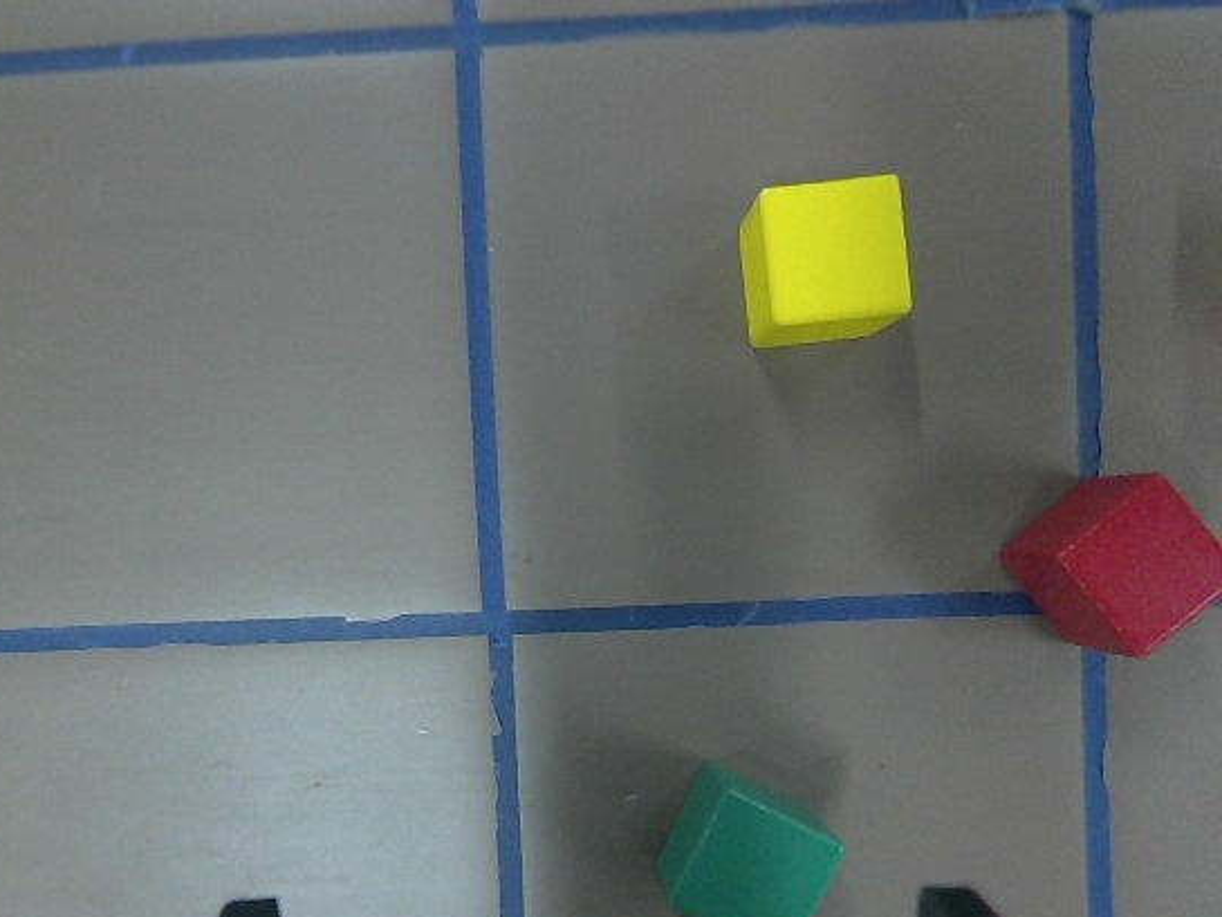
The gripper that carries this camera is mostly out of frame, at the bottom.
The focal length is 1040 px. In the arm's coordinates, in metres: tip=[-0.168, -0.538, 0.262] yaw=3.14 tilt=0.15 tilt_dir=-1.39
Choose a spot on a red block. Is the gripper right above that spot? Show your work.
Red block: at (1119, 561)
Spot straight below the gripper: (565, 701)
Error right in the image ≈ 0.198 m
Error up in the image ≈ 0.051 m
Image right, in the arm's axes = (cos(yaw), sin(yaw)) = (cos(3.14), sin(3.14)) = (-1.000, 0.002)
Image up, in the arm's axes = (-sin(yaw), cos(yaw)) = (-0.002, -1.000)
Move = error right × image right + error up × image up = 0.198 × (-1.000, 0.002) + 0.051 × (-0.002, -1.000) = (-0.198, -0.051) m
Target = tip + move = (-0.168, -0.538) + (-0.198, -0.051) = (-0.366, -0.589) m
Distance to move = √((-0.198)² + (-0.051)²) = 0.204 m
Lined up (within 0.02 m)? 0.204 ≥ 0.02, so no
